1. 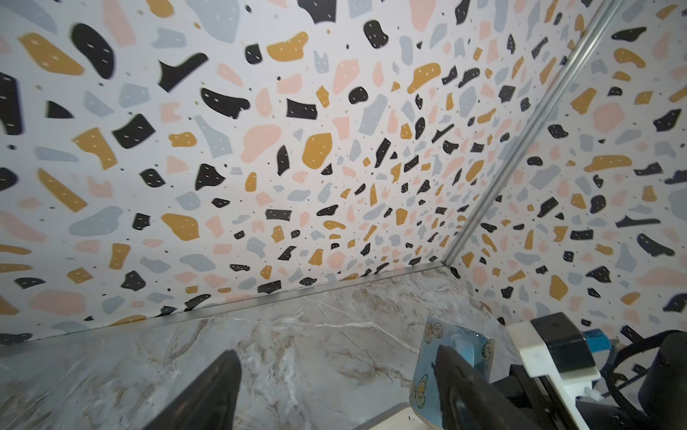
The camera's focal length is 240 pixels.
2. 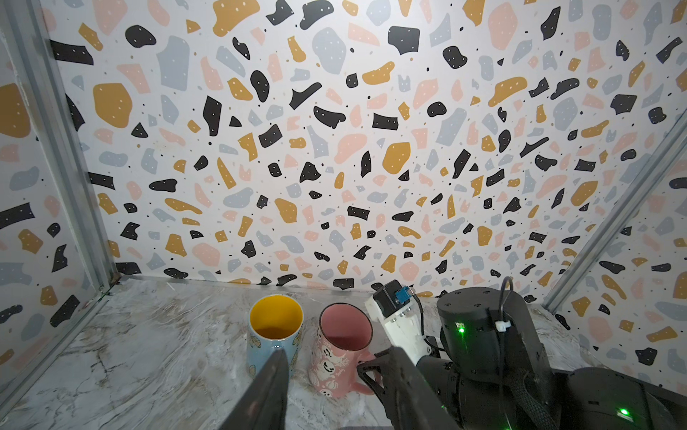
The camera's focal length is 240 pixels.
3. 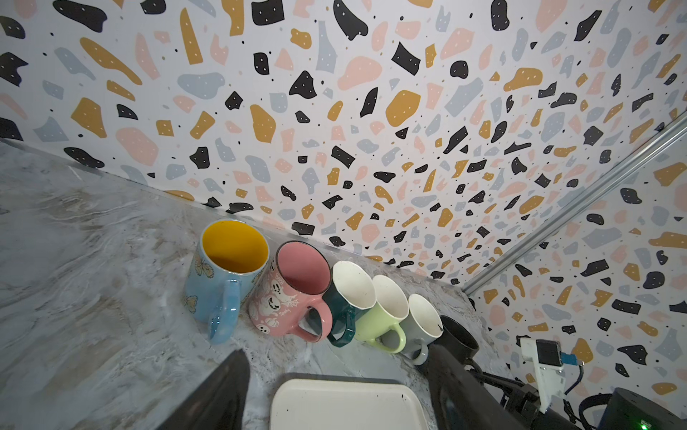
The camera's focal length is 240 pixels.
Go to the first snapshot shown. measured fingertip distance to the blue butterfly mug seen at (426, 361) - 0.27m
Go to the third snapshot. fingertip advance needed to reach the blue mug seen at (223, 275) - 0.16m
